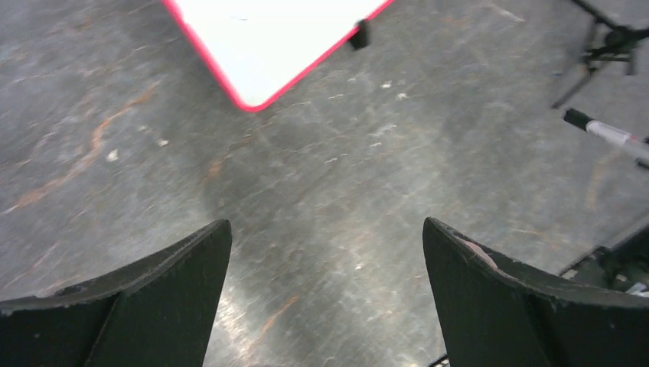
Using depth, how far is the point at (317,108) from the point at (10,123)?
0.292 meters
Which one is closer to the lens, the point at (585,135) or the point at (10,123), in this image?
The point at (10,123)
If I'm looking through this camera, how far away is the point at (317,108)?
0.386 meters
